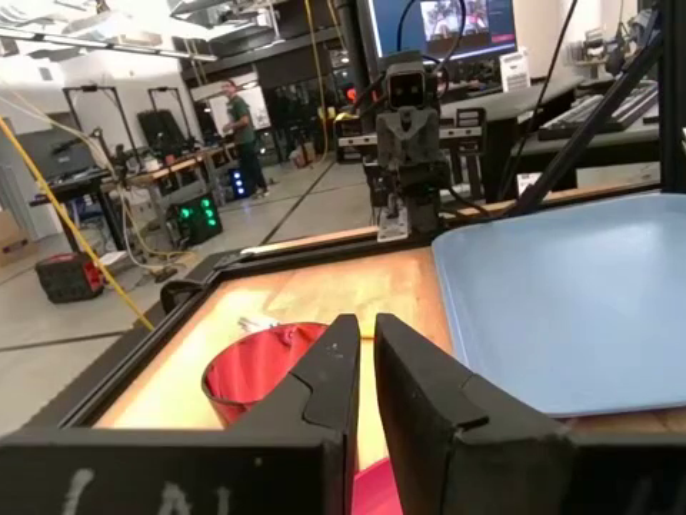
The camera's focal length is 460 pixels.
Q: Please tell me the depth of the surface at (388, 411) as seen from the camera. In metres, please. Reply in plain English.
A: The estimated depth of the surface at (388, 411) from the camera is 0.09 m.
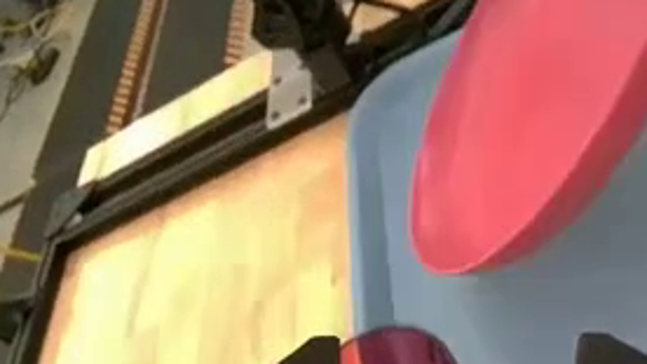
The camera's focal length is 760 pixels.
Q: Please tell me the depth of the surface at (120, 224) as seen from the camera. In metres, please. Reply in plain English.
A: The estimated depth of the surface at (120, 224) from the camera is 0.80 m.
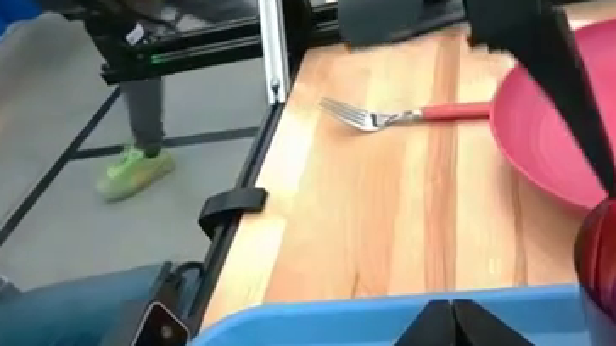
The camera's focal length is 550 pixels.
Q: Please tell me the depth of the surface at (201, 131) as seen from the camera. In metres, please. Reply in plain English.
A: The estimated depth of the surface at (201, 131) from the camera is 2.29 m.
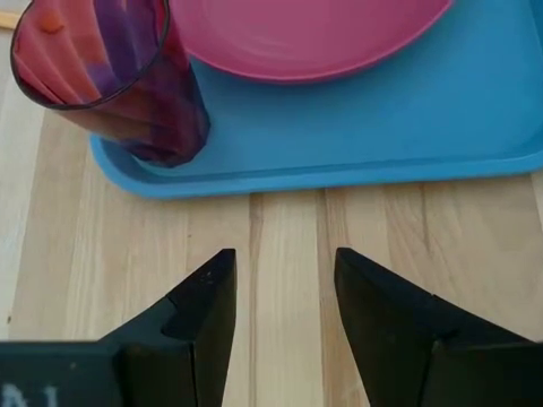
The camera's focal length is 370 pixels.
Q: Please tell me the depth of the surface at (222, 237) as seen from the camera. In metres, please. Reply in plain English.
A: The estimated depth of the surface at (222, 237) from the camera is 0.27 m.
